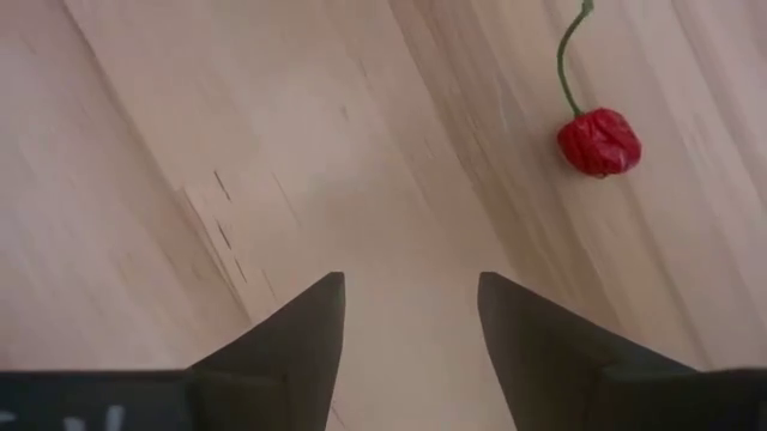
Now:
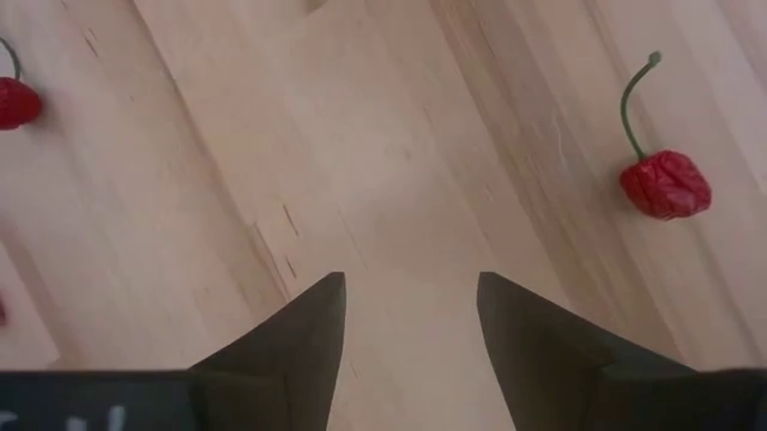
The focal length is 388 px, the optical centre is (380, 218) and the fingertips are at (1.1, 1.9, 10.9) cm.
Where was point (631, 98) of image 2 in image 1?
[567, 51]
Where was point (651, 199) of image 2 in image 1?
[586, 157]
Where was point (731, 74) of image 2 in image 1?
[660, 28]
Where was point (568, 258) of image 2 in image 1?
[509, 221]
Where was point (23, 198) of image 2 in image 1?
out of view
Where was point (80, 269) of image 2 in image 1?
out of view
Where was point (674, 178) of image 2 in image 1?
[607, 135]
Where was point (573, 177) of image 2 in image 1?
[512, 136]
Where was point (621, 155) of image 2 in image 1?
[558, 112]
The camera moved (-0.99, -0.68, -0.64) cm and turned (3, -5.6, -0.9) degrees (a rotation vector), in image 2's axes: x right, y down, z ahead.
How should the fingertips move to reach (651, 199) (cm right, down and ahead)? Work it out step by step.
Same point in image 1: (586, 157)
Lens distortion: small
With the camera's turn undone = (586, 157) rotated by (-3, 5.6, 0.9) degrees = (637, 178)
Disparity in y = 178 - 199 = -21 px
Pixels from centre = 178 - 218 = -40 px
Depth = (focal length * move down - pixels from centre * move ahead) / disparity = (388 * (-0.68) - (-40) * (-0.64)) / (-21) = (-263.84 - 25.6) / (-21) = -289.44 / (-21) = 13.8 cm
Right of the camera ≈ 9.8 cm
Down from the camera ≈ -0.7 cm
From the fingertips = (right, down, depth) - fingertips = (9.8, -0.7, 13.8) - (1.1, 1.9, 10.9) = (8.7, -2.6, 2.9) cm
Is that point where the fingertips would close? no
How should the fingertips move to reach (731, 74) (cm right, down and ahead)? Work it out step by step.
Same point in image 1: (660, 28)
Lens distortion: small
With the camera's turn undone = (660, 28) rotated by (-3, 5.6, 0.9) degrees = (717, 44)
Disparity in y = 44 - 74 = -30 px
Pixels from centre = 44 - 218 = -174 px
Depth = (focal length * move down - pixels from centre * move ahead) / disparity = (388 * (-0.68) - (-174) * (-0.64)) / (-30) = (-263.84 - 111.36) / (-30) = -375.2 / (-30) = 12.5 cm
Right of the camera ≈ 11.5 cm
Down from the camera ≈ -4.7 cm
From the fingertips = (right, down, depth) - fingertips = (11.5, -4.7, 12.5) - (1.1, 1.9, 10.9) = (10.4, -6.6, 1.6) cm
Is that point where the fingertips would close? no
